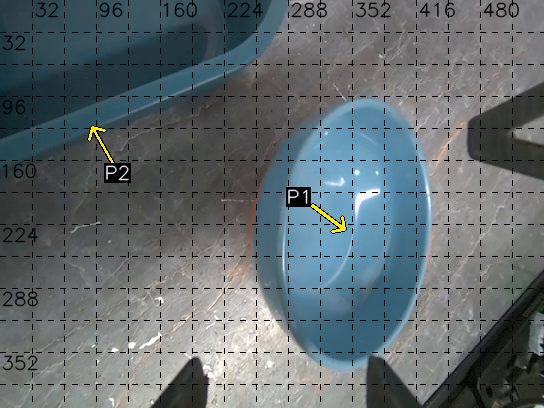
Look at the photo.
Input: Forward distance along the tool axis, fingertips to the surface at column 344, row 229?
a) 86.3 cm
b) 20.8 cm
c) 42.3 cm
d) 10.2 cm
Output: d
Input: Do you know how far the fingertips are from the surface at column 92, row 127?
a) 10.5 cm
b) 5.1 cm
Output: a
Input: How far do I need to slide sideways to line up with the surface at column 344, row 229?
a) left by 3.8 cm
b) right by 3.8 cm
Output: b
